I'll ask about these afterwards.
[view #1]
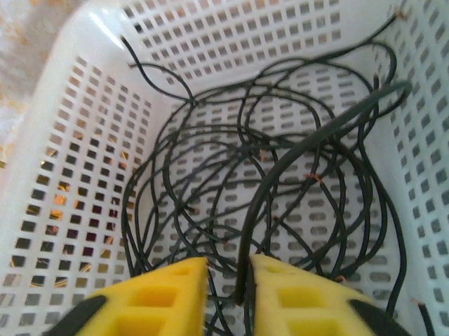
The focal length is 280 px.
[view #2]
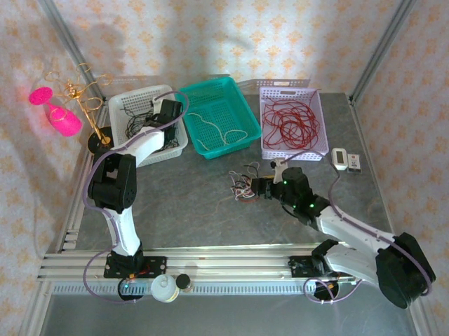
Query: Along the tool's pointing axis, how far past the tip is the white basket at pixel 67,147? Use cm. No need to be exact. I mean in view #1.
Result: approx. 12 centimeters
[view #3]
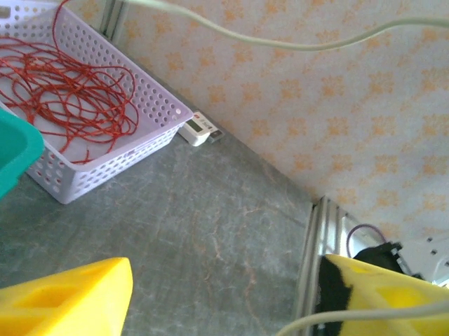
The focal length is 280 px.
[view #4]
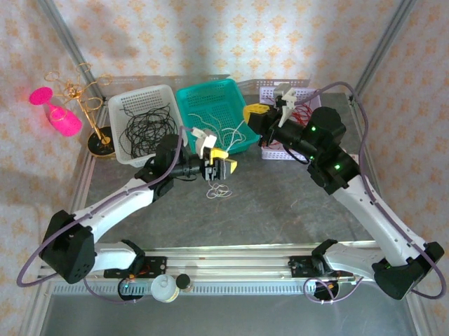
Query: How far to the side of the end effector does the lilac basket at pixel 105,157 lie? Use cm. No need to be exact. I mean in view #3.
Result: left: 14 centimeters
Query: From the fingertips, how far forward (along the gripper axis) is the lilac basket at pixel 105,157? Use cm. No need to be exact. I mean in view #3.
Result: approx. 22 centimeters
